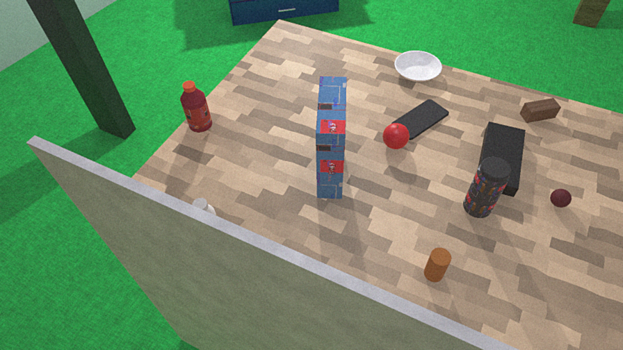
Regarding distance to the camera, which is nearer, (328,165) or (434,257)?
(434,257)

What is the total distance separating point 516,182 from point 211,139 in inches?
29.75

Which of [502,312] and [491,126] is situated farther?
[491,126]

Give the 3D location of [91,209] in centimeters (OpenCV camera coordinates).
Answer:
(-46.6, 7.3, 94.3)

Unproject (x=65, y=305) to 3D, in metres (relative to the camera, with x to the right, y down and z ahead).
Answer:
(-0.994, 0.530, 1.799)

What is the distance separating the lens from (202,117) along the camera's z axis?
114.9 cm

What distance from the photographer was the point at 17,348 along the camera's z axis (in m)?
1.698

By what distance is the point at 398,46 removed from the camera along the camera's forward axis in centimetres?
279.6

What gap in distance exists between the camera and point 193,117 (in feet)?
3.745

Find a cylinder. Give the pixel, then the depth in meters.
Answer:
[437,264], 0.854 meters

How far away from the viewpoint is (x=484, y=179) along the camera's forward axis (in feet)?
2.971

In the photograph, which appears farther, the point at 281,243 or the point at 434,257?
the point at 281,243

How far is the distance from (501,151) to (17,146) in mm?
2378

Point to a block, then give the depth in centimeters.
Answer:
(539, 110), 115.2 centimeters

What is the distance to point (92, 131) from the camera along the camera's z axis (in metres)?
2.396

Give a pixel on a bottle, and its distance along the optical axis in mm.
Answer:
(195, 107), 1117 mm

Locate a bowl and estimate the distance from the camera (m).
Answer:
(418, 65), 1.329 m

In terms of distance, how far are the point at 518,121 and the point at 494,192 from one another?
1.198 feet

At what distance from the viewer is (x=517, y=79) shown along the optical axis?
8.465 ft

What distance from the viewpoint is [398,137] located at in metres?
1.088

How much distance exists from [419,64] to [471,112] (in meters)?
0.231
